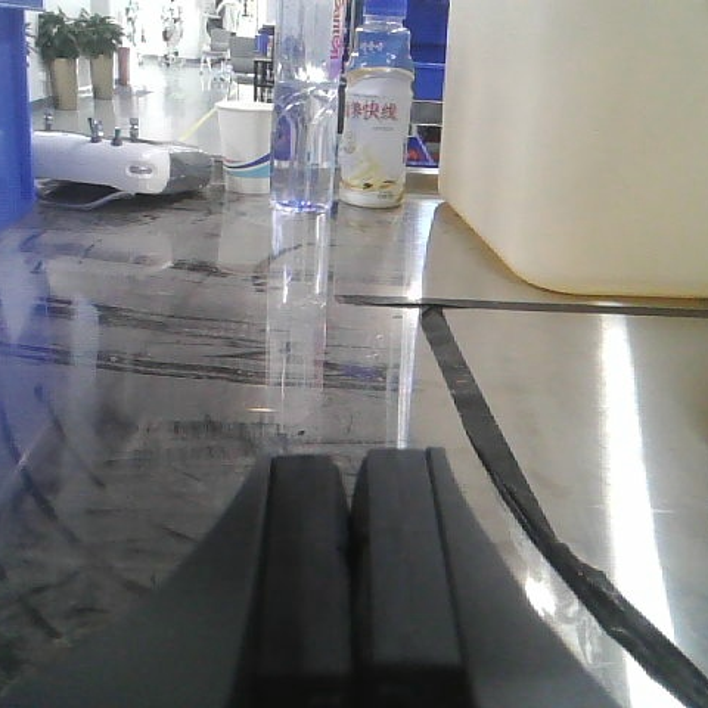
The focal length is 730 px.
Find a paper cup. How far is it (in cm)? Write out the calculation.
Location: (242, 118)
Edge pixels: (244, 102), (244, 192)
Span in the image = 192 - 102 = 90 px
True span ≈ 8.5 cm
Distance = focal length × true span / span in the image = 730 × 8.5 / 90 = 68.9 cm
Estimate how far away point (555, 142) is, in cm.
45.4
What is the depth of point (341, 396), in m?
0.334
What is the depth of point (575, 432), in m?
0.318
